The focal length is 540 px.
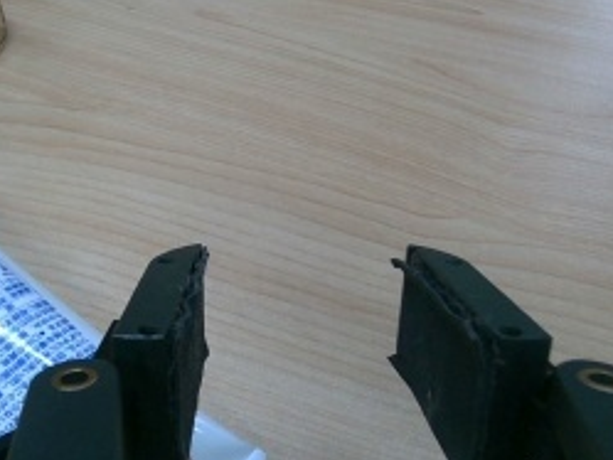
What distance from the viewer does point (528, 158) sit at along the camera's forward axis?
23.0cm

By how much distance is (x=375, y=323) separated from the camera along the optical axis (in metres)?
0.174

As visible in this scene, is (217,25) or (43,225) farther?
(217,25)

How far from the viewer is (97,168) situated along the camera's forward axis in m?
0.206

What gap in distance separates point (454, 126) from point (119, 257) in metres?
0.150

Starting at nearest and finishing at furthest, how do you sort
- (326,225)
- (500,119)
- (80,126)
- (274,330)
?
1. (274,330)
2. (326,225)
3. (80,126)
4. (500,119)

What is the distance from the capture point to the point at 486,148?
231 mm

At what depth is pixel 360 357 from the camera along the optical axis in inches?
6.55

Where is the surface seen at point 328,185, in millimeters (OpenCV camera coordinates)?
(8, -17, 211)

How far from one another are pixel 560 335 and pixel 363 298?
0.209ft

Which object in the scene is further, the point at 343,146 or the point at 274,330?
the point at 343,146

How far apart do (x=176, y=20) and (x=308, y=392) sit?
0.207m

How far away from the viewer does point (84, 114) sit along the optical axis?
226 mm

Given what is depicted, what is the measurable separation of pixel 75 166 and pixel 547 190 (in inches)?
7.35

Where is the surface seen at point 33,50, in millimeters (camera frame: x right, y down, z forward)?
(-133, -87, 251)

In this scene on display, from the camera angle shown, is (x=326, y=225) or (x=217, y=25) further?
(x=217, y=25)

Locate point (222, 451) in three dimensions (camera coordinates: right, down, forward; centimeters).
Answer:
(-2.2, 5.8, 13.6)

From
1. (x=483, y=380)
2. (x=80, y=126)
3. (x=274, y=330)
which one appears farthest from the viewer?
(x=80, y=126)

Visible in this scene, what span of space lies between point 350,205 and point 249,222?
0.128 feet

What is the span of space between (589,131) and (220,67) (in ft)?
0.545

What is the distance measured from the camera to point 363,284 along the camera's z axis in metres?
0.184

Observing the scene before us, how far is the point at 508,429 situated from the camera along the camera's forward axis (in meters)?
0.076

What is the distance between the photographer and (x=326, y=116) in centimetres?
23.6
